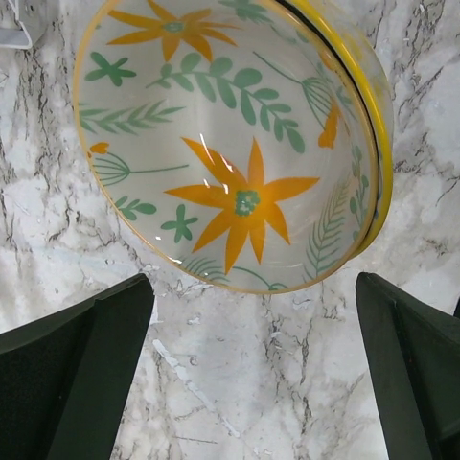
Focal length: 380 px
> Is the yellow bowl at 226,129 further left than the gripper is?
yes
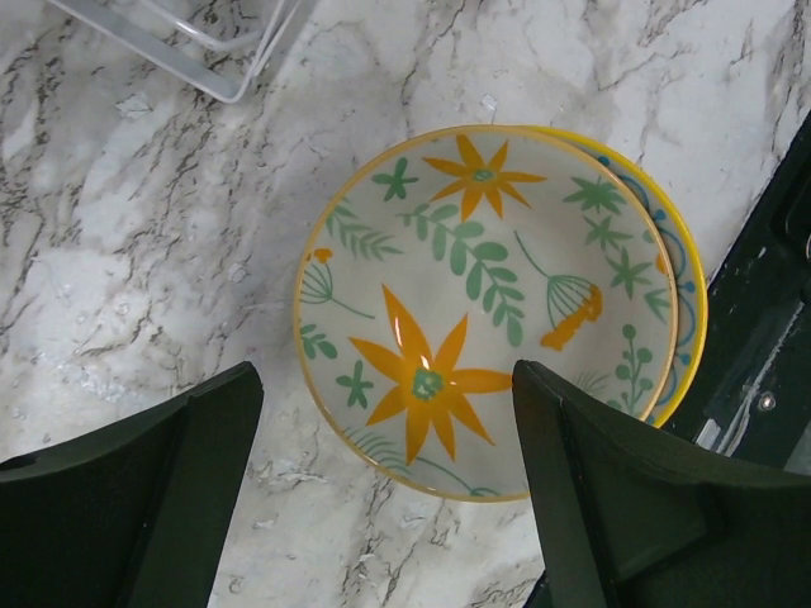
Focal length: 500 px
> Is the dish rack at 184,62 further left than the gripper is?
yes
